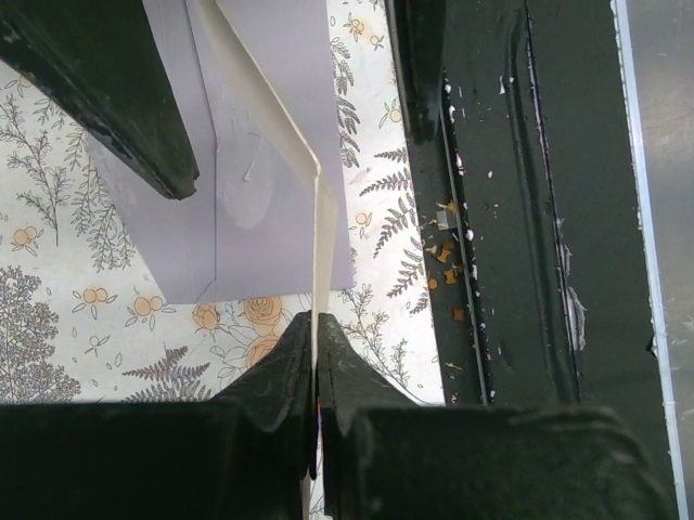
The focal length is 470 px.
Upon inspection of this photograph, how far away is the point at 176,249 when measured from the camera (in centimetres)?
31.1

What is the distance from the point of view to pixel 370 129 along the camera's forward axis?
1.041ft

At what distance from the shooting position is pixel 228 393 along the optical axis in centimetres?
8.5

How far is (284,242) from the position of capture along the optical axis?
317mm

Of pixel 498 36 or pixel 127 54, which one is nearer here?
pixel 127 54

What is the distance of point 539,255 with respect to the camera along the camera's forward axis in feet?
1.08

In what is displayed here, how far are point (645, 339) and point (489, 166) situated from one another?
16.5cm

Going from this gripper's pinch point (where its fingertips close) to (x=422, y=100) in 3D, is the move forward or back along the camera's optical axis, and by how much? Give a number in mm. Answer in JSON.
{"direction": "back", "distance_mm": 62}

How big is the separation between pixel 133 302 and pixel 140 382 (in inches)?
2.22

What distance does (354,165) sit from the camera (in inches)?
12.51

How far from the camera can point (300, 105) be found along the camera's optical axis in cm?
31.3

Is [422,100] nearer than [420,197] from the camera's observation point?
Yes

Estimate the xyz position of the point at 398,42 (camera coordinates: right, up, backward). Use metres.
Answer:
(0.008, 0.036, -0.078)

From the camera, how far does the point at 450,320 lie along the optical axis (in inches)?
13.44

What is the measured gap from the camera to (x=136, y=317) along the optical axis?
312 mm

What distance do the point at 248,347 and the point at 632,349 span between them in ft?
0.88

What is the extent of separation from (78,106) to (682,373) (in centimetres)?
40.0

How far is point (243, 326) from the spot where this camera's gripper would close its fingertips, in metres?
0.18

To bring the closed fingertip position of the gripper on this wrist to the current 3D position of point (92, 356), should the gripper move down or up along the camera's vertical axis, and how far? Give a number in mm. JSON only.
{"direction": "down", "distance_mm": 47}

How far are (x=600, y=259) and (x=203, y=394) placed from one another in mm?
291

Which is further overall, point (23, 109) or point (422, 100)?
point (23, 109)

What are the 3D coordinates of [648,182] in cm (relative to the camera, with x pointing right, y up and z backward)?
(20.7, 5.3, -33.0)

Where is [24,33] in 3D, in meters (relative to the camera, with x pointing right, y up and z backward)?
(-0.050, 0.035, -0.069)

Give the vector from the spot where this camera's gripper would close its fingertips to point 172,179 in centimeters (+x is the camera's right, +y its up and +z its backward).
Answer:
(-2.9, 3.8, 4.6)

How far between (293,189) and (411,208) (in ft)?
0.27
